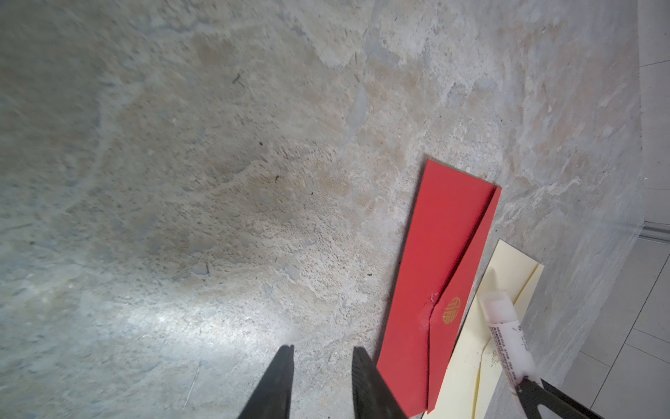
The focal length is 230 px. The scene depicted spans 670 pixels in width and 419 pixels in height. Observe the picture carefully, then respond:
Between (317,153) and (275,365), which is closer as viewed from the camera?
(275,365)

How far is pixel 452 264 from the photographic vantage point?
0.204m

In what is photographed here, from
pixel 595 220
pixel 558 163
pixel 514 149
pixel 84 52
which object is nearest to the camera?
pixel 84 52

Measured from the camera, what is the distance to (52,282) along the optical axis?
8.6cm

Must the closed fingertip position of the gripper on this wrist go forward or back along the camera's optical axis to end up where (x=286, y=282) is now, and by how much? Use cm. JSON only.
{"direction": "forward", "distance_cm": 3.9}

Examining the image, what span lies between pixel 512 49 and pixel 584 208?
0.292 meters

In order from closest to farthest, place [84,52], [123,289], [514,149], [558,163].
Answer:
1. [84,52]
2. [123,289]
3. [514,149]
4. [558,163]

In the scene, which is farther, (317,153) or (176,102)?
(317,153)

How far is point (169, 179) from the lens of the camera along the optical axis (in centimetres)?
9.6

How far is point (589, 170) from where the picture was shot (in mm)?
305

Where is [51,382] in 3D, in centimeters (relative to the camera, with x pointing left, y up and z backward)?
(10.9, -5.9, -9.3)

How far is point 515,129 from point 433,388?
0.801ft

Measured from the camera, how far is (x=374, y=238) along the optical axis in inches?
6.15

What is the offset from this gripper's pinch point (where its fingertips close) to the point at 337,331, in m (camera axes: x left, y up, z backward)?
(-0.011, -0.018, -0.066)

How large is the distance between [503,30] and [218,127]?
0.206 meters

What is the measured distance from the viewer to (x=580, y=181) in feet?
0.981

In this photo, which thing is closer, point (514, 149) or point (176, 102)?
point (176, 102)

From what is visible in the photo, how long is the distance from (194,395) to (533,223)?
34.9cm

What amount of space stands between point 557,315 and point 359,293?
1.473 feet

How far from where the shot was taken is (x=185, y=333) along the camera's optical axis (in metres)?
0.113

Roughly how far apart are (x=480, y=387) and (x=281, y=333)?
1.031ft

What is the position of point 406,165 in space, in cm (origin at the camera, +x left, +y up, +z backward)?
(-5.5, 3.6, -15.4)

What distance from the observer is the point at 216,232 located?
0.357 ft

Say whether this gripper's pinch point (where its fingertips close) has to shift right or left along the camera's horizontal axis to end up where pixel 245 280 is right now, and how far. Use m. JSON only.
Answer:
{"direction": "left", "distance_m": 0.039}

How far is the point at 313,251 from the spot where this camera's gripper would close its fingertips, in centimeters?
5.5

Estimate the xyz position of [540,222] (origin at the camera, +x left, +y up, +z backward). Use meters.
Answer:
(-0.253, 0.001, -0.272)

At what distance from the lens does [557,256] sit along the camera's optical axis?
1.068 ft
